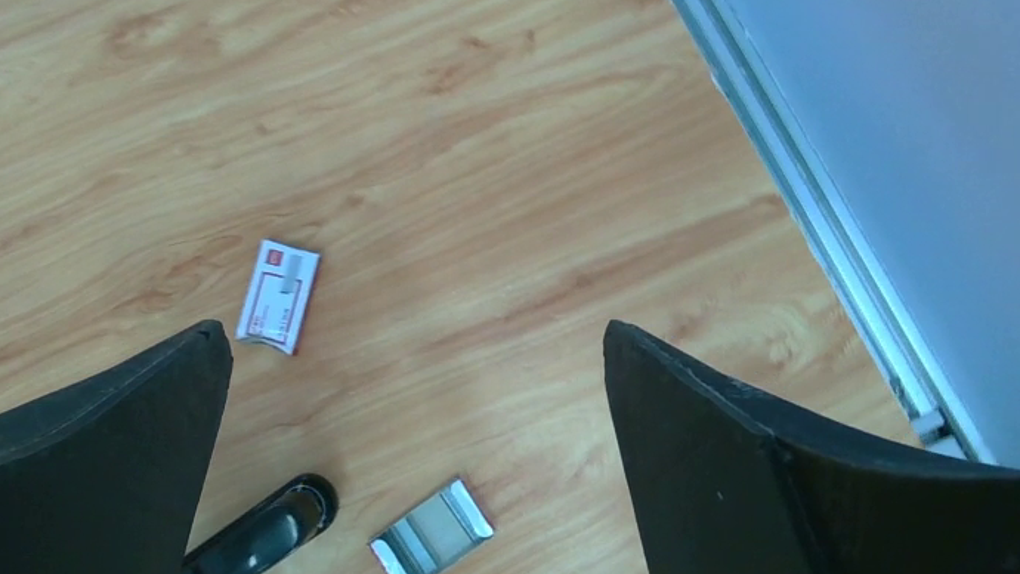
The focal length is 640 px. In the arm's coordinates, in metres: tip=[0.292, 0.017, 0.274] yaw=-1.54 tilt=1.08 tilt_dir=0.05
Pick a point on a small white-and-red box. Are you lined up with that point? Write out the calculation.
Small white-and-red box: at (286, 268)
Where the gripper would land if lowered straight down: (430, 374)
Error right in the image ≈ -0.092 m
Error up in the image ≈ 0.067 m
Image right, in the arm's axes = (cos(yaw), sin(yaw)) = (cos(-1.54), sin(-1.54)) = (0.031, -1.000)
Image up, in the arm's axes = (-sin(yaw), cos(yaw)) = (1.000, 0.031)
Move = error right · image right + error up · image up = -0.092 · (0.031, -1.000) + 0.067 · (1.000, 0.031) = (0.064, 0.094) m
Target = tip + move = (0.292, 0.017) + (0.064, 0.094) = (0.356, 0.111) m
Distance to move = √(0.064² + 0.094²) = 0.114 m
Lined up (within 0.02 m)? 0.114 ≥ 0.02, so no
